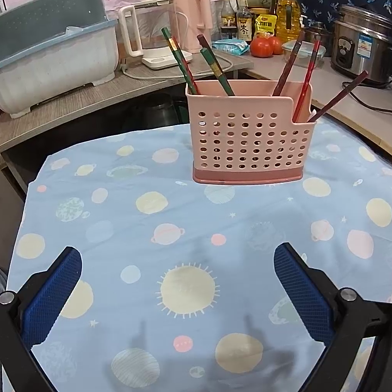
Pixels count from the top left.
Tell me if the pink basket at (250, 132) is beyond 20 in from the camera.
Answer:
no
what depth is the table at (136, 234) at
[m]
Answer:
About 0.309 m.
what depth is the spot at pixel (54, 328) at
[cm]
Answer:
It's roughly 21.2 cm from the lens.
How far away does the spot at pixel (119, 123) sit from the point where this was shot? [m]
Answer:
Close to 0.773 m.
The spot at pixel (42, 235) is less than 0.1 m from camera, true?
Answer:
no
